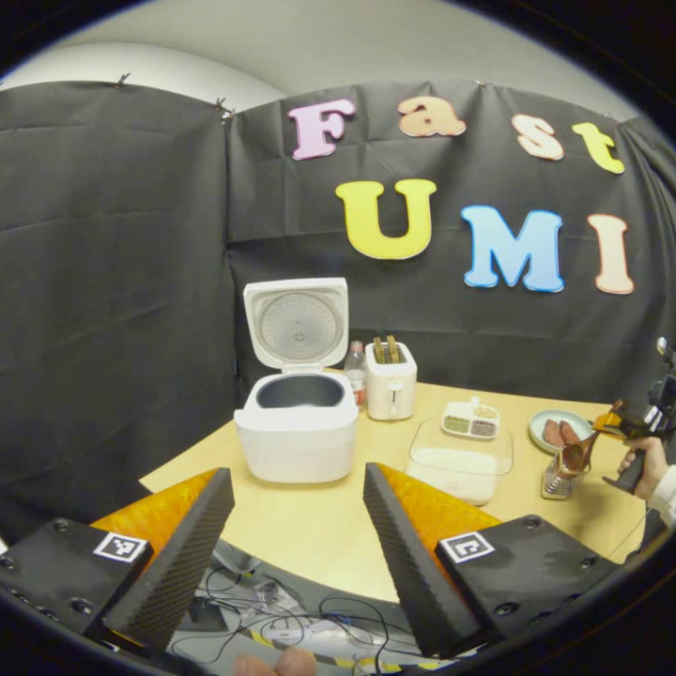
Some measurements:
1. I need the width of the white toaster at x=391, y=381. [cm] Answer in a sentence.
The white toaster at x=391, y=381 is roughly 14 cm across.
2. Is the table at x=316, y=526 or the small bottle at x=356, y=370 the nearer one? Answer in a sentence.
Comparing the table at x=316, y=526 with the small bottle at x=356, y=370, the nearer to the camera is the table.
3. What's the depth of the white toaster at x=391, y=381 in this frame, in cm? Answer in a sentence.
The camera sees the white toaster at x=391, y=381 at a depth of 78 cm.
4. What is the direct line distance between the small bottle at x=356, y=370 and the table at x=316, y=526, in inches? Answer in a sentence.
From the small bottle at x=356, y=370 to the table at x=316, y=526 it is 20 in.
